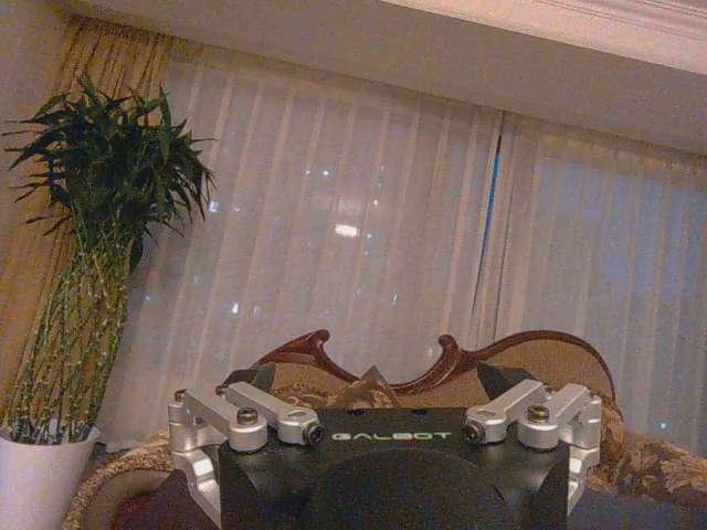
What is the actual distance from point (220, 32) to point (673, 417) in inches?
135.85

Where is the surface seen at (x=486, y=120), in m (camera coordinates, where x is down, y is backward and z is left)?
(-0.945, -2.737, -0.829)

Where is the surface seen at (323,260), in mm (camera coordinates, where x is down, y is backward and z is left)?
(-63, -2580, 189)

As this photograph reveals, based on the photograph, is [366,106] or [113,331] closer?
[113,331]

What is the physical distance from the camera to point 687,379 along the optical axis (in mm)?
2673

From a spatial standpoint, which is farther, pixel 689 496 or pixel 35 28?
pixel 35 28

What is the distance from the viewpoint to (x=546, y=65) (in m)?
2.013

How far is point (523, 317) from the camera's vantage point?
8.740 ft

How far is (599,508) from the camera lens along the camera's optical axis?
1.976 feet

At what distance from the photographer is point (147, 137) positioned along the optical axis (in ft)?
5.666

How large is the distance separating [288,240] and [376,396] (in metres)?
1.245

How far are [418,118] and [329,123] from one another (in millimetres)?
547

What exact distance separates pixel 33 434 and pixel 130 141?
118.5 centimetres

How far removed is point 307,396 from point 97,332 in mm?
952

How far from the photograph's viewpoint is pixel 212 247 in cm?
253.8

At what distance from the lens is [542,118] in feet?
8.466

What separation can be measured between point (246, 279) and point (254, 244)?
0.212 metres

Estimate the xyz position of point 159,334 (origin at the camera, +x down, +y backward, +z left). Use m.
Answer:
(0.361, -2.469, 1.111)

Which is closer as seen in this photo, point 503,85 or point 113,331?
point 113,331

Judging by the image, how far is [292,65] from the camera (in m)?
2.657

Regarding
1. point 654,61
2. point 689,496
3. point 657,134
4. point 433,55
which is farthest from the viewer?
point 657,134

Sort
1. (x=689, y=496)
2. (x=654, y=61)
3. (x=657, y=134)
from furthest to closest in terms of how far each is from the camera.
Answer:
1. (x=657, y=134)
2. (x=654, y=61)
3. (x=689, y=496)

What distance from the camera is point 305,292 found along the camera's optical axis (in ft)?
8.406
